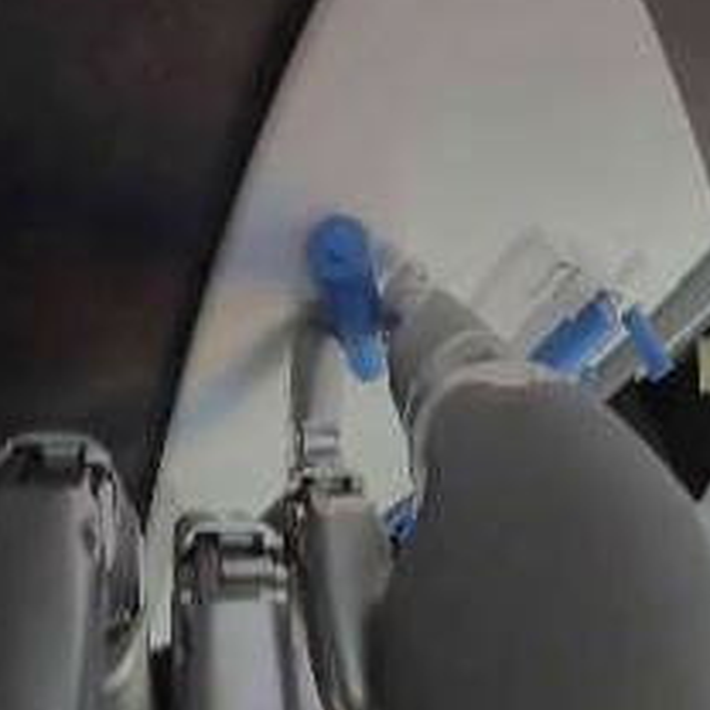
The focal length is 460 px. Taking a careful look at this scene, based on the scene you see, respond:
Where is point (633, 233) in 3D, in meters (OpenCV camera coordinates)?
(0.136, -0.054, 0.203)

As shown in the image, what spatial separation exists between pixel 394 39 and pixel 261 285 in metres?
0.054

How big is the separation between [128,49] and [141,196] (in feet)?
0.080

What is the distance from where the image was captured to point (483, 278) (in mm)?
164

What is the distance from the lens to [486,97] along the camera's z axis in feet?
0.341

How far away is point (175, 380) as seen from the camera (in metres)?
0.124

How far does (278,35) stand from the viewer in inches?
3.00

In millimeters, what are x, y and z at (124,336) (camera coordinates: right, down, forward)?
(-55, -5, 103)

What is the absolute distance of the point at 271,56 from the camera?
78 mm

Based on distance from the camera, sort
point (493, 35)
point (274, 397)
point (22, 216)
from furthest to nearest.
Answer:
point (274, 397) > point (493, 35) > point (22, 216)

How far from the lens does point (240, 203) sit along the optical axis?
9.3 centimetres

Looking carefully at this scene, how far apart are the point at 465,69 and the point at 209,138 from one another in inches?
2.17

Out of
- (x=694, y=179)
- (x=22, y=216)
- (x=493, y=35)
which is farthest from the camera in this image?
(x=694, y=179)

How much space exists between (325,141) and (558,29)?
0.200 feet

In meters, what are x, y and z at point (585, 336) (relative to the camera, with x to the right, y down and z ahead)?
(0.100, -0.009, 0.187)

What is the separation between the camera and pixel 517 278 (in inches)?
6.50

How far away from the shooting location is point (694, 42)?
12.0 centimetres

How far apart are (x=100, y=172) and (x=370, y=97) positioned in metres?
0.052

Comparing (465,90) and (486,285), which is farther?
(486,285)

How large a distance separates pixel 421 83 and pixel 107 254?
7.0 cm

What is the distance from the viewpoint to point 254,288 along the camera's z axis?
0.111 metres

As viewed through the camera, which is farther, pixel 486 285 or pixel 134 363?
pixel 486 285

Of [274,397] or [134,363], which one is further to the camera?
[274,397]
